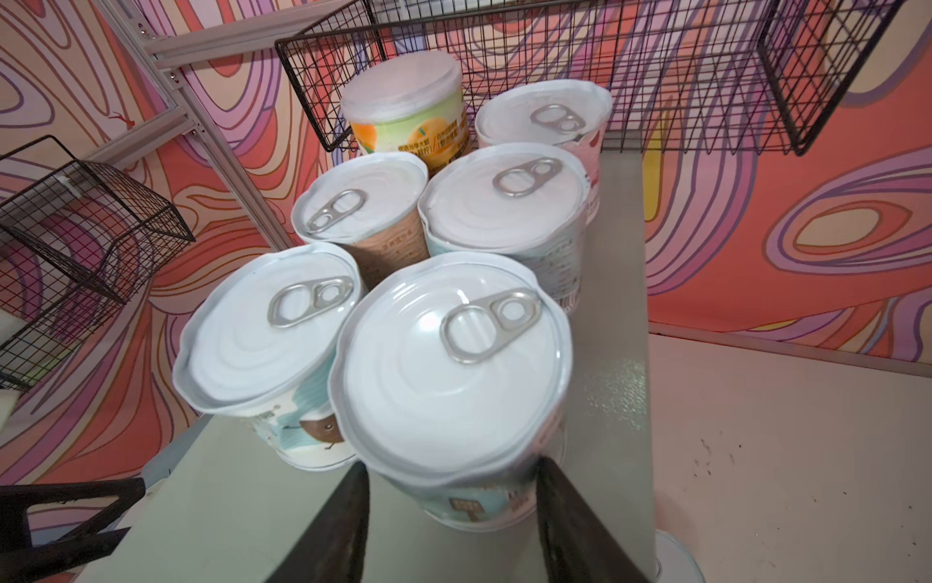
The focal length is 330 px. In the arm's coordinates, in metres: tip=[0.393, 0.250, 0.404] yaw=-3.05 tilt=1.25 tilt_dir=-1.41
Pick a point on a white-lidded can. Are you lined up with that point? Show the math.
White-lidded can: pixel (451, 371)
Spot straight below the gripper: (443, 476)
Error right in the image ≈ 0.006 m
Error up in the image ≈ 0.022 m
Image right, in the arm's axes = (cos(yaw), sin(yaw)) = (cos(-3.05), sin(-3.05)) = (-0.996, -0.091)
Image up, in the arm's axes = (-sin(yaw), cos(yaw)) = (0.091, -0.996)
Move = error right × image right + error up × image up = 0.006 × (-0.996, -0.091) + 0.022 × (0.091, -0.996) = (-0.004, -0.022) m
New position = tip + move = (0.393, 0.250) + (-0.004, -0.022) = (0.389, 0.228) m
Length of the move = √((-0.004)² + (-0.022)²) = 0.022 m
Lined up (within 0.02 m)? 0.022 ≥ 0.02, so no
